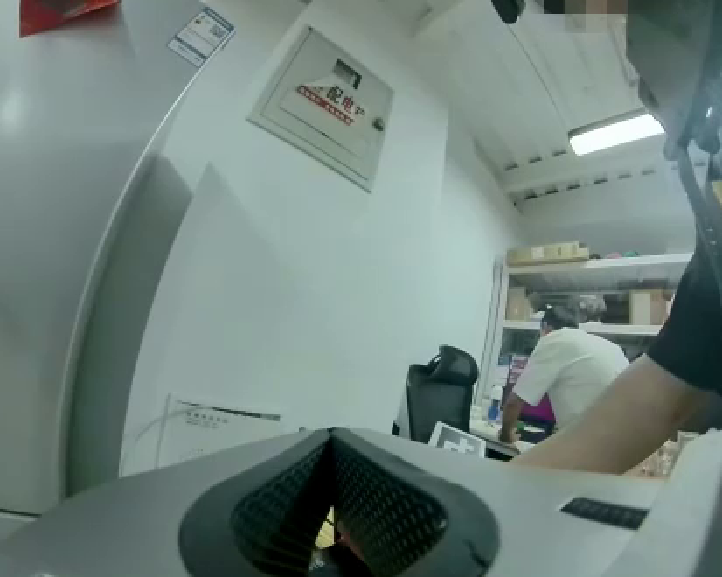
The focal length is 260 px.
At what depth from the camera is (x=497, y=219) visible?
214.0 centimetres

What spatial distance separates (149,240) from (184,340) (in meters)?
0.31

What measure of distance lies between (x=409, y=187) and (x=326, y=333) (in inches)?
27.33

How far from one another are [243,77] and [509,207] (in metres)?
2.50

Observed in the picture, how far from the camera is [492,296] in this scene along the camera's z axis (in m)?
1.97

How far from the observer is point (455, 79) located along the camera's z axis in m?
1.54

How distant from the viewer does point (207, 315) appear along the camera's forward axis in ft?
1.91

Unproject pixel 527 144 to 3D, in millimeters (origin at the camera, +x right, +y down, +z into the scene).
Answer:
(1429, -1222, 1925)

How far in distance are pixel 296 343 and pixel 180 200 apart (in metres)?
0.54

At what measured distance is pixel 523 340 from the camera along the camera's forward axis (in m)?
2.02

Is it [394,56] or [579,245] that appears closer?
[394,56]

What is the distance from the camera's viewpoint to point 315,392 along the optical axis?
76.2cm

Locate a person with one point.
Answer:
(565, 382)

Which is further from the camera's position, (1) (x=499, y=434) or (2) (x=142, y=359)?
(1) (x=499, y=434)

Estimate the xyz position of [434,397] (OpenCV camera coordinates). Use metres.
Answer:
(0.329, 0.479, 1.100)

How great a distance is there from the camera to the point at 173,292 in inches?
20.98

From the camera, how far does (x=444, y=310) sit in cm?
153.7

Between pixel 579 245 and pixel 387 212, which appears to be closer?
pixel 387 212
